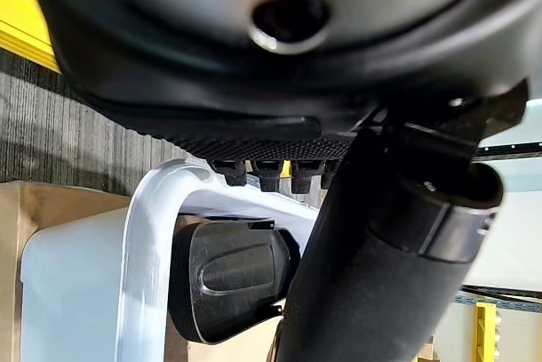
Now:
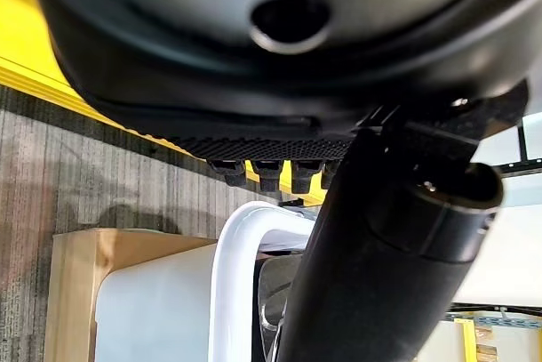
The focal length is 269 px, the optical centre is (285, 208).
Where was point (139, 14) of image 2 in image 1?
on the gripper
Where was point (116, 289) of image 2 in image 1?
[42, 248]
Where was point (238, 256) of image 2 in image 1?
[159, 215]
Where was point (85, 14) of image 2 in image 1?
on the gripper
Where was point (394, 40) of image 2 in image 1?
on the gripper
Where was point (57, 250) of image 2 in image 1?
out of view
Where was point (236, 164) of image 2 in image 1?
on the gripper
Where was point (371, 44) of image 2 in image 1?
on the gripper
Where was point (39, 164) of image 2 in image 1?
out of view
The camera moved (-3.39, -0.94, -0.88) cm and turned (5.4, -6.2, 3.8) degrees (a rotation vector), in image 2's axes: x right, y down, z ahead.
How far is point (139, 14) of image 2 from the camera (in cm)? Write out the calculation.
Same point in image 1: it moves with the camera, so can't triangulate
Depth by eye ≈ 4.2 cm
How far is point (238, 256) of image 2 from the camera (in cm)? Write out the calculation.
Same point in image 1: (159, 215)
Lens distortion: small
Corrected for the turn = (159, 215) rotated by (-5.4, 6.2, -3.8) degrees = (194, 247)
Parallax in x = 194 − 238 = -44 px
Pixels from centre = 194 − 285 = -91 px
Depth = (focal length × move right − pixels from centre × move ahead) / parallax = (269 × (-3.39) − (-91) × (-0.88)) / (-44) = (-911.91 − 80.08) / (-44) = -991.99 / (-44) = 22.5 cm
